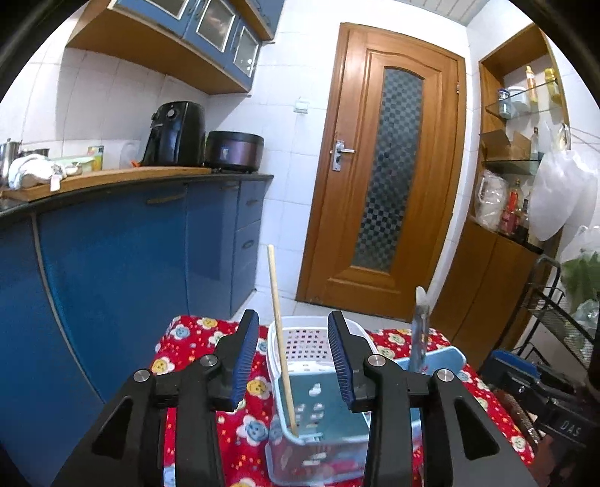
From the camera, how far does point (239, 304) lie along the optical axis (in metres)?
1.344

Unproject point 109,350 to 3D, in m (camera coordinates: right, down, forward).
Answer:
(-0.447, 0.227, 0.387)

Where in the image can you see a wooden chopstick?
(282, 348)

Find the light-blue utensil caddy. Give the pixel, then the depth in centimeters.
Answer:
(323,416), 17.7 centimeters

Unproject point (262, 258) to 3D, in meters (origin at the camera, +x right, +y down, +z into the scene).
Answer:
(-0.218, 0.012, 1.527)

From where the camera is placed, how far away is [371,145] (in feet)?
3.796

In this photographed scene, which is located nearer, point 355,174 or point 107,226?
point 107,226

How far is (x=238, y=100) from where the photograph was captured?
3.951 feet

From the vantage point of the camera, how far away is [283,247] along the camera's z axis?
148.4 cm

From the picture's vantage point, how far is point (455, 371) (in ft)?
0.593

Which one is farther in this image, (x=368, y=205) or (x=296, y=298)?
(x=296, y=298)

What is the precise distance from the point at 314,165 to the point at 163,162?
0.844 metres

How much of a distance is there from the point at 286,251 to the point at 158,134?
102.8 centimetres

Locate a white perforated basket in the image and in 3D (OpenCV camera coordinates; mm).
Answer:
(311, 339), at (24, 122, 326)

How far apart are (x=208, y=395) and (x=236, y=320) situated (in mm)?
1298

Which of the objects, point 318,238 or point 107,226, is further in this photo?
point 318,238

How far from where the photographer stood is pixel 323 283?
148.0cm

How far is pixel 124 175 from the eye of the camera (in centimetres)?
35.2

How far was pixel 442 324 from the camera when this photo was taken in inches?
43.79

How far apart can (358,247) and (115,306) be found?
1.267 meters
